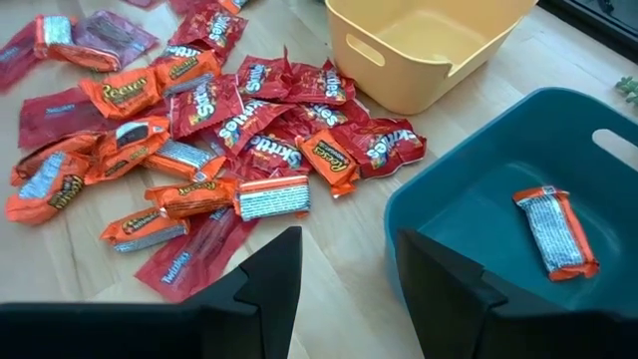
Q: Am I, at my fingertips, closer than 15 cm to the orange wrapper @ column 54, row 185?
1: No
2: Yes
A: 1
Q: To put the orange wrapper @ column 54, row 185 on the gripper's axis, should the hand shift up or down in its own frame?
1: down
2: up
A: 1
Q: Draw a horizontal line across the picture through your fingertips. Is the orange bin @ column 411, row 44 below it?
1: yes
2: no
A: 2
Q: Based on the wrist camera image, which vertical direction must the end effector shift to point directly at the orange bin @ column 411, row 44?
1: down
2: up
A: 2
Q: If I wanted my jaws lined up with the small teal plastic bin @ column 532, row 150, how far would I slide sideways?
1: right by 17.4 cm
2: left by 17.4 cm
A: 1
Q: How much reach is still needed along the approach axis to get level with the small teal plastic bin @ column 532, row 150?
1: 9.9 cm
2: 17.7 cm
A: 2
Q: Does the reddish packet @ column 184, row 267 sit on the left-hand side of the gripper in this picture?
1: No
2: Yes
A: 2
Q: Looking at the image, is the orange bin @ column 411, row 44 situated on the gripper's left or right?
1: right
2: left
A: 1
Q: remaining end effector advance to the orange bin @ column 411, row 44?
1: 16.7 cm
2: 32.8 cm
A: 2
